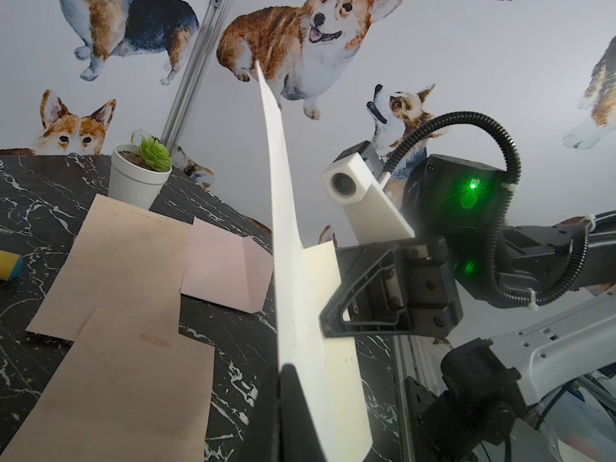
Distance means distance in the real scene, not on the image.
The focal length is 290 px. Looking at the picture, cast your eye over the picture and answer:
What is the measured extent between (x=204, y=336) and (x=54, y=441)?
16.6 cm

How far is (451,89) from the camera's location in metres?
0.59

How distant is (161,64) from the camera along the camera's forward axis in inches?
23.84

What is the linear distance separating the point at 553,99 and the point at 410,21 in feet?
0.98

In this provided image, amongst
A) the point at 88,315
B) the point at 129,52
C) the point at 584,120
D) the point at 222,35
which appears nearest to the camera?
the point at 88,315

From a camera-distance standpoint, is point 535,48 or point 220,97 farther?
point 220,97

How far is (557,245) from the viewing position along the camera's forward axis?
11.22 inches

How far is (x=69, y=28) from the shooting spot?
1.347 ft

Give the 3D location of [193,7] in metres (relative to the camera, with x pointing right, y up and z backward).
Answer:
(-0.256, 0.468, -0.595)

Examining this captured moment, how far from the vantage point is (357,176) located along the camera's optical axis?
20.8 centimetres

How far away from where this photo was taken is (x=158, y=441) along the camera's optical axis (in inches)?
9.41

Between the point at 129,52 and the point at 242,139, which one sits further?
the point at 242,139

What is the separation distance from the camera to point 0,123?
39.3cm

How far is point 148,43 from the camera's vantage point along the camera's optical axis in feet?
1.79

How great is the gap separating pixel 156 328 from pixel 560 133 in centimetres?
74.7

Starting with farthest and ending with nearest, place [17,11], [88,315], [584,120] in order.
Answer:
[584,120] → [17,11] → [88,315]

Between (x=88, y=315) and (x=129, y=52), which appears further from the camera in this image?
(x=129, y=52)

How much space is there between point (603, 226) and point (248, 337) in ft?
1.33

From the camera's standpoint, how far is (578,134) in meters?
0.57

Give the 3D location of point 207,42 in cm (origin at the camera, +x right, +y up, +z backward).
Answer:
(-24.8, 43.3, -66.0)

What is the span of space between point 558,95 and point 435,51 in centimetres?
23.0

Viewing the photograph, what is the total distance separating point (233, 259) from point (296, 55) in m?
0.45

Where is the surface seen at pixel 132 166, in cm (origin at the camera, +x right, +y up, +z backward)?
(-26.7, 9.1, -40.6)
